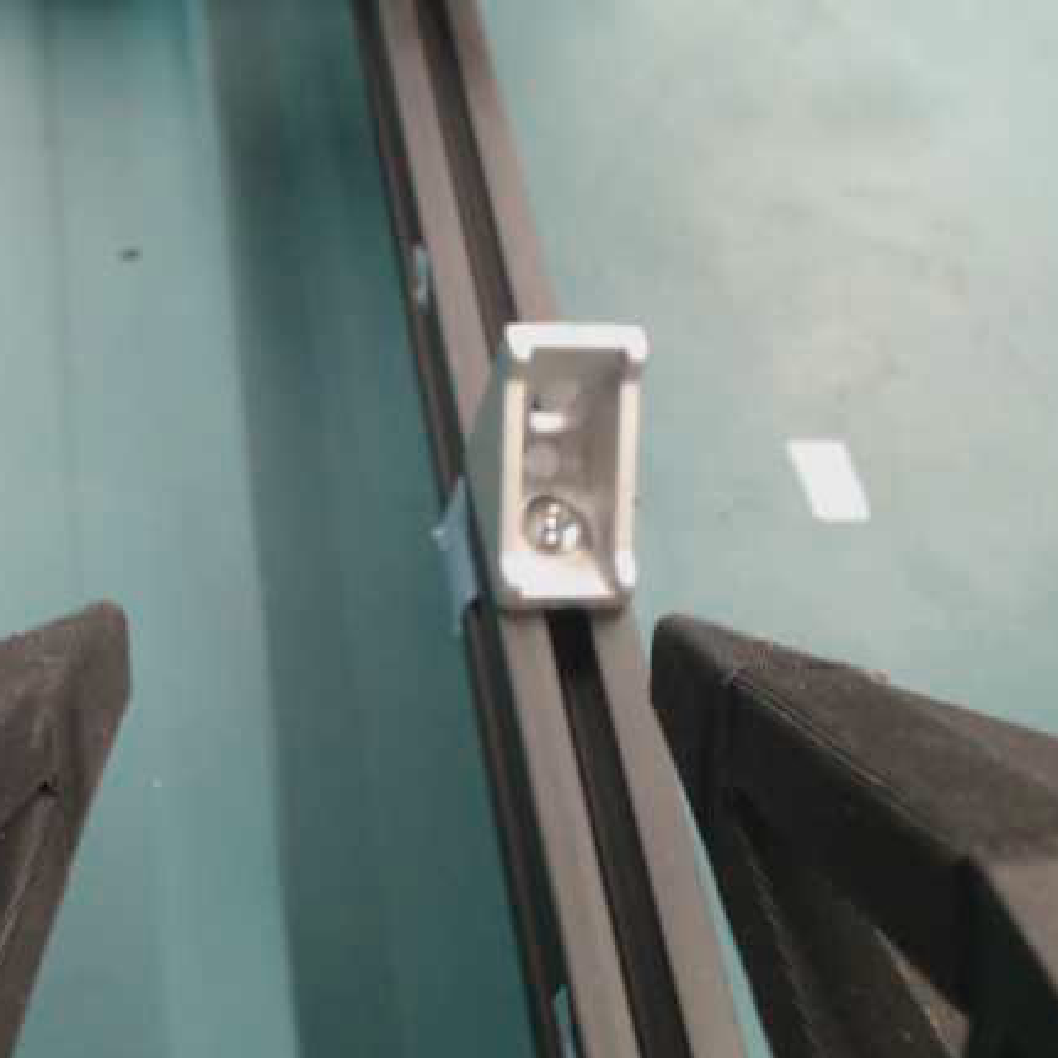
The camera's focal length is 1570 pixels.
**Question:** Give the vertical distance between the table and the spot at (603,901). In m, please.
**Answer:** 0.036 meters

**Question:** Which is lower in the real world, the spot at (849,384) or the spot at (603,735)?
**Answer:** the spot at (849,384)

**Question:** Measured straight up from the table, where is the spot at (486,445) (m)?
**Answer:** 0.045 meters

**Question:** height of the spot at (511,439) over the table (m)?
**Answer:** 0.051 meters

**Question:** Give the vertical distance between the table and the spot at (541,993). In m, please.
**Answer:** 0.027 meters

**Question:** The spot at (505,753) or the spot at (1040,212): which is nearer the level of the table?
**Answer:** the spot at (1040,212)

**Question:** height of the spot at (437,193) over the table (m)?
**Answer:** 0.035 meters

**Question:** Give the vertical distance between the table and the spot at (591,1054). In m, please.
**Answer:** 0.038 meters

